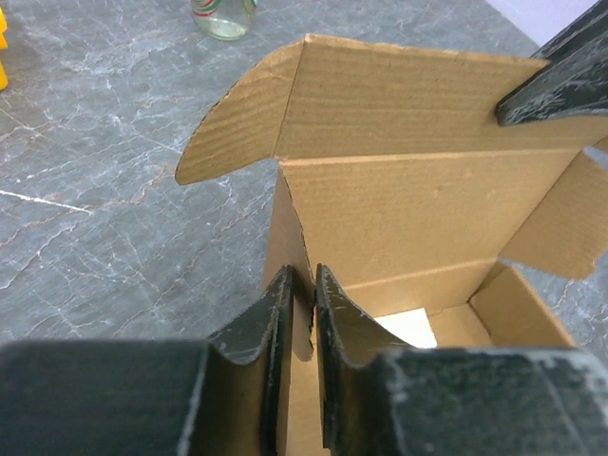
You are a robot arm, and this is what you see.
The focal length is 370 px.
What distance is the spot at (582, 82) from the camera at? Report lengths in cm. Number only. 12.5
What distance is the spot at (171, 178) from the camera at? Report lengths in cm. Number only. 27.9
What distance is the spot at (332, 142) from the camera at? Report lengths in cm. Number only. 13.6
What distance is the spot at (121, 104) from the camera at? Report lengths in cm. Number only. 30.4
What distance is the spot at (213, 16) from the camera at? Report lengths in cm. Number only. 36.1
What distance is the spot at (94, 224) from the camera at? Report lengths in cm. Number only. 24.4
